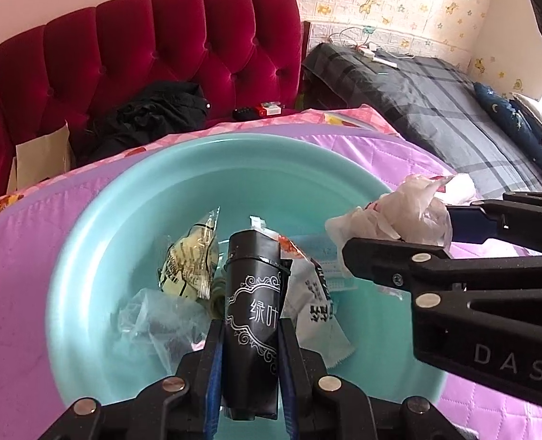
Input: In this picture, how far from the camera is pixel 92,30?
(a) 311 mm
(b) 149 mm
(c) 653 mm
(d) 71 mm
Output: (c) 653 mm
Input: In this picture, how far from the camera is pixel 405,137?
(a) 901 mm
(b) 1855 mm
Output: (a) 901 mm
Input: In this picture, how far from the camera is pixel 112,289?
(a) 195 mm
(b) 30 mm
(c) 104 mm
(d) 56 mm
Output: (a) 195 mm
Input: In this picture, how far from the camera is pixel 256,40?
(a) 1501 mm
(b) 927 mm
Output: (b) 927 mm
Input: In this picture, how far from the camera is pixel 489,272?
(a) 68 mm
(b) 133 mm
Output: (a) 68 mm
Input: In this picture, how far from the camera is pixel 80,411?
(a) 52 mm
(b) 98 mm
(c) 28 mm
Output: (a) 52 mm
Input: Between pixel 256,40 and pixel 286,215, what's the distance?
(a) 3970 mm
(b) 2444 mm
(c) 927 mm
(d) 1505 mm
Output: (c) 927 mm
Input: I'd like the distance from the camera to pixel 286,215.
(a) 155 mm
(b) 275 mm
(c) 87 mm
Output: (b) 275 mm
